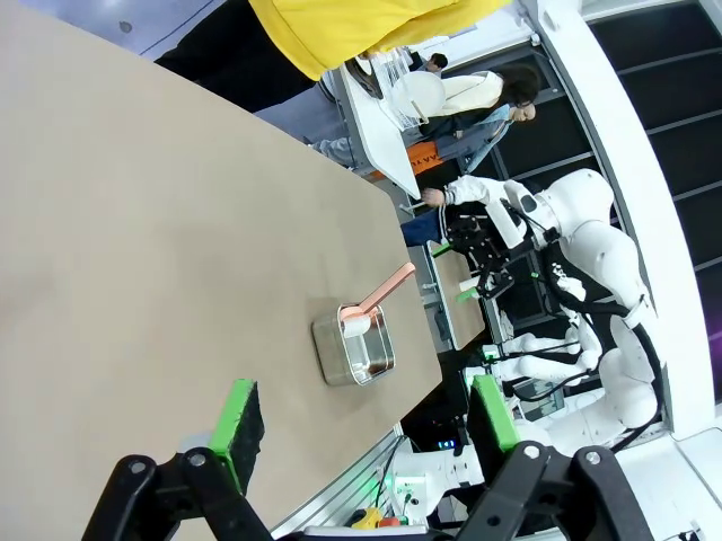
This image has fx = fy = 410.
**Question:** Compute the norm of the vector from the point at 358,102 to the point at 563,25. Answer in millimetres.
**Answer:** 3896 mm.

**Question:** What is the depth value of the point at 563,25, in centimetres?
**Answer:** 355.2 cm.

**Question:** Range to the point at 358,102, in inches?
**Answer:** 50.6 in.

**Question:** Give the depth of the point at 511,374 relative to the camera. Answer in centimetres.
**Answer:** 195.6 cm.

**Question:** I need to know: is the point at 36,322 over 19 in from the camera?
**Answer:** No.

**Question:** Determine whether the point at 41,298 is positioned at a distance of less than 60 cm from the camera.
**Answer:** Yes.

